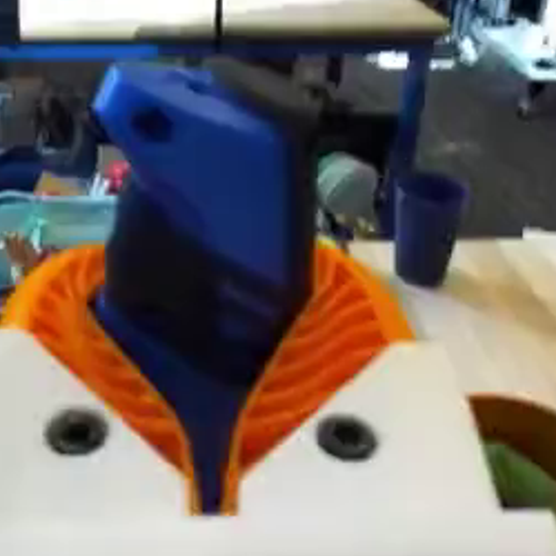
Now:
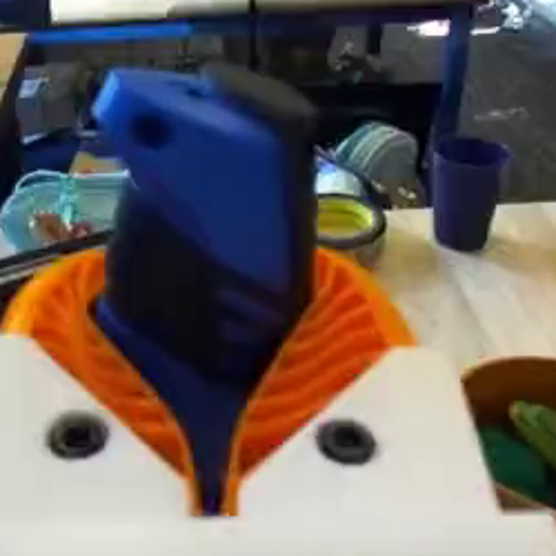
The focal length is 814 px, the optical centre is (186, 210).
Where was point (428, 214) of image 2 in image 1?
[389, 247]
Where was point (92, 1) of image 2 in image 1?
[59, 19]
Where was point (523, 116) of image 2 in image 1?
[476, 152]
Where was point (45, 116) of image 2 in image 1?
[6, 133]
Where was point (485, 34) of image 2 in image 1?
[442, 68]
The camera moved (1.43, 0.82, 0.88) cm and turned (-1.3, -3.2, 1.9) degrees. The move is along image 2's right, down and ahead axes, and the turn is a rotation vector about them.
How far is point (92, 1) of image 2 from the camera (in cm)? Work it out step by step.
Same point in image 1: (59, 19)
Lens distortion: small
Without the rotation = (59, 19) rotated by (1.3, 3.2, -1.9) degrees = (98, 4)
Disparity in x = 98 - 92 = 6 px, too small to triangulate
Estimated depth: about 227.9 cm
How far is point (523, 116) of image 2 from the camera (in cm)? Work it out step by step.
Same point in image 1: (476, 152)
Lens distortion: small
Without the rotation = (476, 152) rotated by (1.3, 3.2, -1.9) degrees = (527, 121)
Disparity in y = 121 - 116 = 5 px, too small to triangulate
Estimated depth: about 334.6 cm
